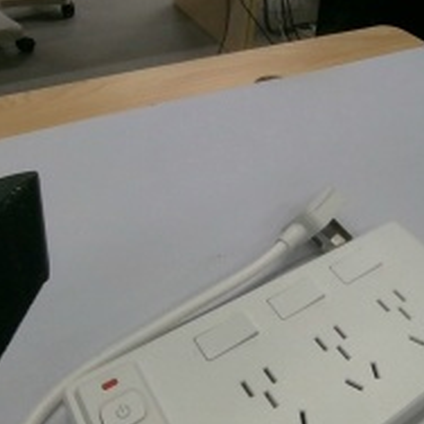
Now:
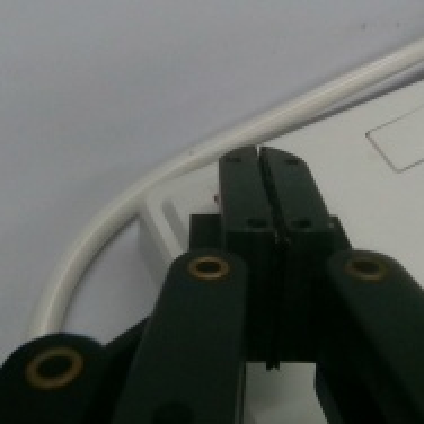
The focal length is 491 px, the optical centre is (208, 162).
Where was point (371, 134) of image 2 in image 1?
[196, 338]
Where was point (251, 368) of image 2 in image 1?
out of view
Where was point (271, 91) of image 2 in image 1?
[156, 307]
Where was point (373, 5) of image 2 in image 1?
[227, 239]
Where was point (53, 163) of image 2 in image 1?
[17, 368]
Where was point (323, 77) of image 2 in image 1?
[190, 294]
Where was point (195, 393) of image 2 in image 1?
on the gripper
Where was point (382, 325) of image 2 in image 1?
on the gripper
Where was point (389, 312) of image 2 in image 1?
on the gripper
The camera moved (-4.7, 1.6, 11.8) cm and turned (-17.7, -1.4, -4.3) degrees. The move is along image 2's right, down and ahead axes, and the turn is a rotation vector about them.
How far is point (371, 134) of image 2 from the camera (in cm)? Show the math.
In image 1: (196, 338)
Lens distortion: small
With the camera's turn undone = (196, 338) rotated by (17.7, 1.4, 4.3) degrees = (202, 179)
Parallax in x = 202 − 371 = -169 px
Pixels from centre = 202 − 208 = -6 px
Depth = (focal length × move right − pixels from centre × move ahead) ÷ parallax = (491 × (-4.7) − (-6) × 11.8) ÷ (-169) = (-2307.7 − (-70.8)) ÷ (-169) = -2236.9 ÷ (-169) = 13.2 cm
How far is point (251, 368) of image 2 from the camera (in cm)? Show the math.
In image 1: out of view, so can't triangulate
Depth by eye ≈ 8.1 cm
